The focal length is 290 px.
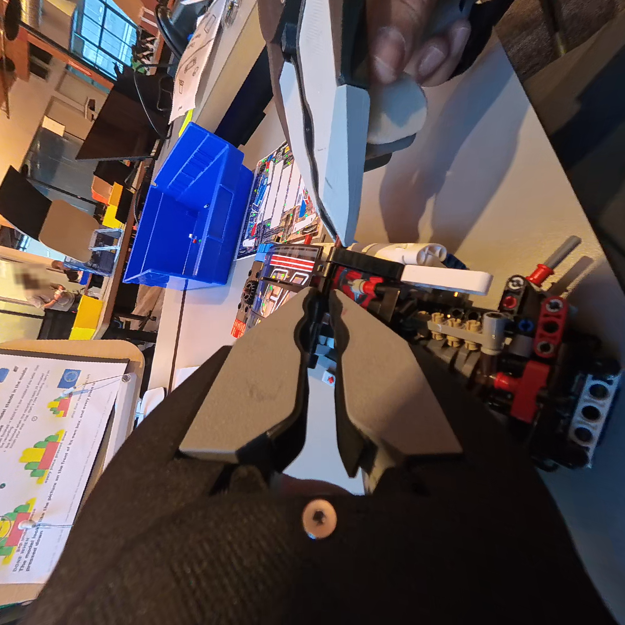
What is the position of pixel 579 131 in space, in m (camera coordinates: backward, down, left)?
(-0.185, -0.119, -0.176)

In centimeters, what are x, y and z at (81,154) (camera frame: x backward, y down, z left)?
(-76.5, -40.2, 58.9)

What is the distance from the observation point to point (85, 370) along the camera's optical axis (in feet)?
1.586

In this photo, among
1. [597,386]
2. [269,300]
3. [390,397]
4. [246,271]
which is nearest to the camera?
[390,397]

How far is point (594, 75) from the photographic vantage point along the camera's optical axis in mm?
201

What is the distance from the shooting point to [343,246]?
0.154m

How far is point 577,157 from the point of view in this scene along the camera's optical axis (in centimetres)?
17.4

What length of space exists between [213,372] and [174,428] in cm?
1.9

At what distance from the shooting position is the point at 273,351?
9.3cm

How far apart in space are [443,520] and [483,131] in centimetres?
21.2

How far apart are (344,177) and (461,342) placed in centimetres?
9.2

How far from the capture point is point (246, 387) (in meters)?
0.080

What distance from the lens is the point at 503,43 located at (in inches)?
36.57

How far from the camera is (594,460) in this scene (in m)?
0.106

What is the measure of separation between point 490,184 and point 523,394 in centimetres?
12.3

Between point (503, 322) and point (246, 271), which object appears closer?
point (503, 322)

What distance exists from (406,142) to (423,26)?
4.6 centimetres

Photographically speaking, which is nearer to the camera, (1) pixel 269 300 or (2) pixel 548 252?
(2) pixel 548 252

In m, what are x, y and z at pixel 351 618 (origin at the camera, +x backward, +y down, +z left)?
(-0.039, 0.042, -0.005)

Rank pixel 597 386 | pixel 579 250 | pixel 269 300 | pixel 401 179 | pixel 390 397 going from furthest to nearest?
pixel 401 179
pixel 269 300
pixel 579 250
pixel 597 386
pixel 390 397

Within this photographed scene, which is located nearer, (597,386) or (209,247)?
(597,386)

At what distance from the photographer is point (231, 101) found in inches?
18.37

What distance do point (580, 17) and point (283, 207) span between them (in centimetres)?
107.8
